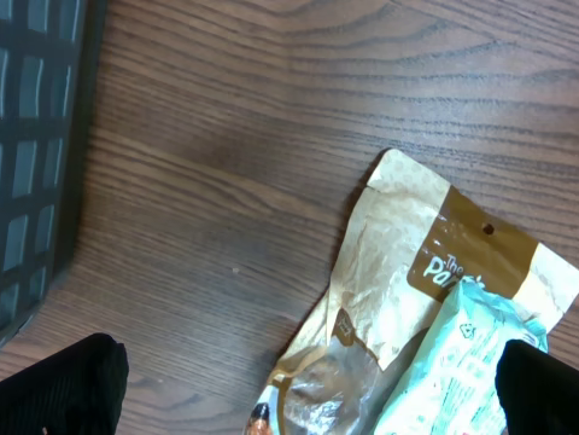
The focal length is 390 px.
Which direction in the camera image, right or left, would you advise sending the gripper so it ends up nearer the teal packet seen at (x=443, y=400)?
right
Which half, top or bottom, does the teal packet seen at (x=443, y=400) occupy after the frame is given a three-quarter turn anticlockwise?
bottom
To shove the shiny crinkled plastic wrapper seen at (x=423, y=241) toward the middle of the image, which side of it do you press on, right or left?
right
